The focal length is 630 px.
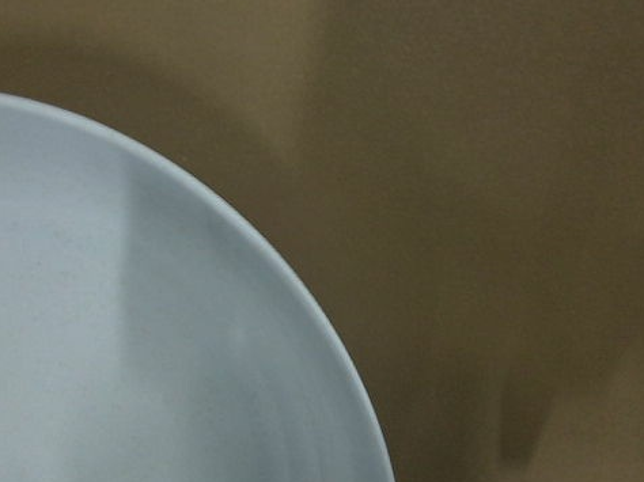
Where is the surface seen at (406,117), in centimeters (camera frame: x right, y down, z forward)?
(2.1, -3.1, 15.9)

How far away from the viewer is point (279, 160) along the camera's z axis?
164 millimetres

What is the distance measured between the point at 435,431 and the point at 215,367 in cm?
6.2

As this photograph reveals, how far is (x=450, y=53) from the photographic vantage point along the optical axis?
0.510 feet

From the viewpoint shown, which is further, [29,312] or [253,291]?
[29,312]

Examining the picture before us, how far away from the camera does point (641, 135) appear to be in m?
0.155

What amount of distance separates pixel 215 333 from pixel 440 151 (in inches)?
2.99

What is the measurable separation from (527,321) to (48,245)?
130 mm

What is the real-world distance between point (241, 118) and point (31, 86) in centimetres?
5.9

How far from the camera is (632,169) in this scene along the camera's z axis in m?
0.157

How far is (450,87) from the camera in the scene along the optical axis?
0.157 metres

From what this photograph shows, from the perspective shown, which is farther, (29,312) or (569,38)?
(29,312)

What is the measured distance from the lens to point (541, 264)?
0.163 metres

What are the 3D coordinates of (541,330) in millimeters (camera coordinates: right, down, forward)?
(56, 23, 167)

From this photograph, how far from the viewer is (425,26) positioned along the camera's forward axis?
155mm

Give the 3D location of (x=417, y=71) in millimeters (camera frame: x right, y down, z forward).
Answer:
(24, -42, 157)

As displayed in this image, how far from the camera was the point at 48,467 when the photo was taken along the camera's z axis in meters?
0.184

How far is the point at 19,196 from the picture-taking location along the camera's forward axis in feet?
0.542

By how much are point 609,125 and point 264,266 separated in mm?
90

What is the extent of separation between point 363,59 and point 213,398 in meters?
0.099
